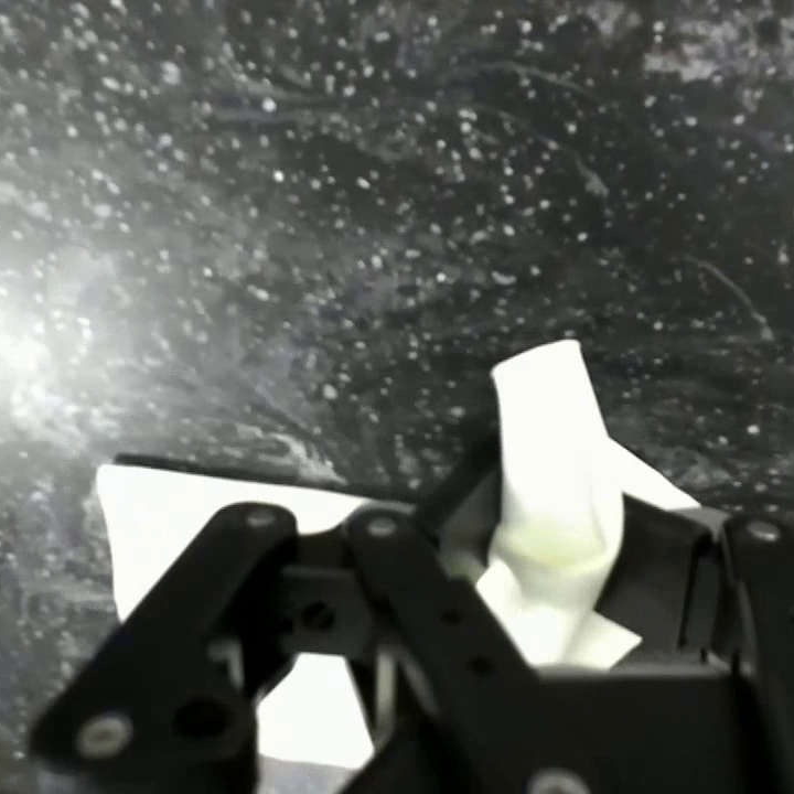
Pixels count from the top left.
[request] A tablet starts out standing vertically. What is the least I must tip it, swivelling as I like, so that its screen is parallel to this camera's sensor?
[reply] Approximately 66°
